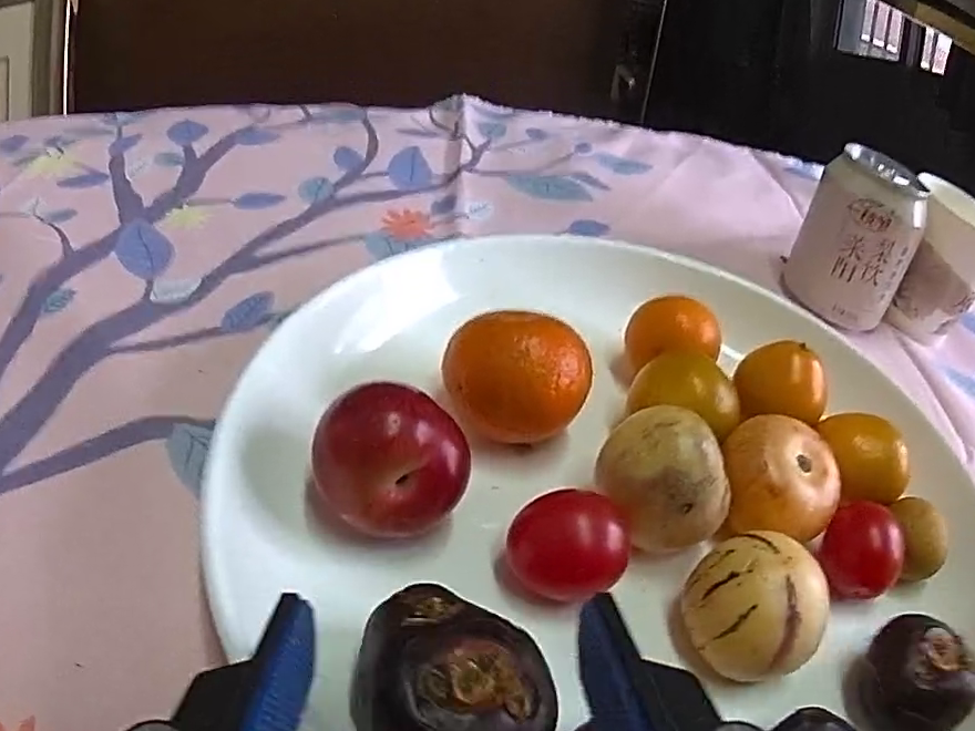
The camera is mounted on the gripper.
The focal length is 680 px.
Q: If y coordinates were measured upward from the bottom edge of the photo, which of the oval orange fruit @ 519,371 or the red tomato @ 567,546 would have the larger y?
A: the oval orange fruit
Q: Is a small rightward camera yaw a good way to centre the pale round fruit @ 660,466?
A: yes
